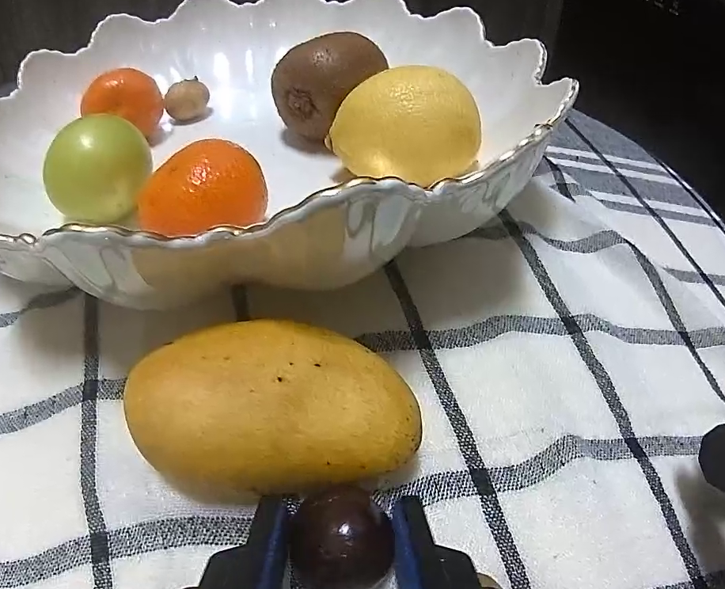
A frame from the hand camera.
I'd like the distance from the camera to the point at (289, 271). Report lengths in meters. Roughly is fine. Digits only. 0.13
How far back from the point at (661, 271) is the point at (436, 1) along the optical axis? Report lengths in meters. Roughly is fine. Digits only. 0.45
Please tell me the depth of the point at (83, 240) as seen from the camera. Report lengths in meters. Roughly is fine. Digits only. 0.10
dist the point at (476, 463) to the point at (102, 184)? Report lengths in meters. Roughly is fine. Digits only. 0.17
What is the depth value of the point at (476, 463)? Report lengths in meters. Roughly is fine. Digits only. 0.13
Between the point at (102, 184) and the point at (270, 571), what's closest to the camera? point at (270, 571)
